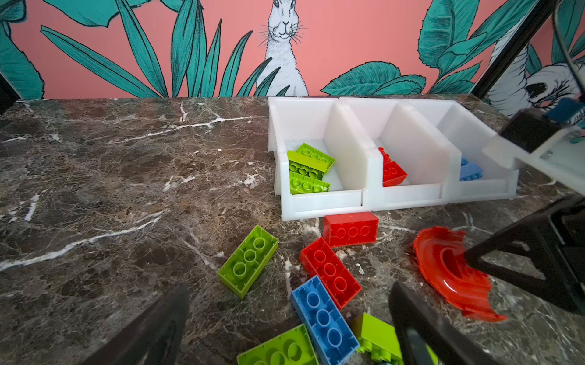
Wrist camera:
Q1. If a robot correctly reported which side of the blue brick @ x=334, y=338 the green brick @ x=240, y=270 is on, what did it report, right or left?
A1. Left

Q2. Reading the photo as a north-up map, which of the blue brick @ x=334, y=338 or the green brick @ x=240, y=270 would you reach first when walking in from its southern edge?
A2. The blue brick

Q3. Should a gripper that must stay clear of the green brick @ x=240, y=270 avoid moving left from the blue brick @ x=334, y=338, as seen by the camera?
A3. Yes

